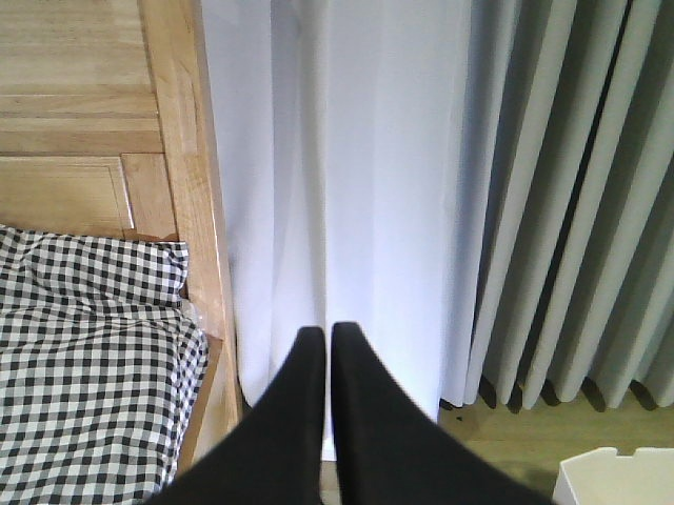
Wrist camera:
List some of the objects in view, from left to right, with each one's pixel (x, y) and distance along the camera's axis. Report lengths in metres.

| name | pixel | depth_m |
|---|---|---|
| checkered bed sheet | [102, 368] | 0.658 |
| wooden bed frame | [106, 128] | 0.746 |
| white sheer curtain | [347, 192] | 0.869 |

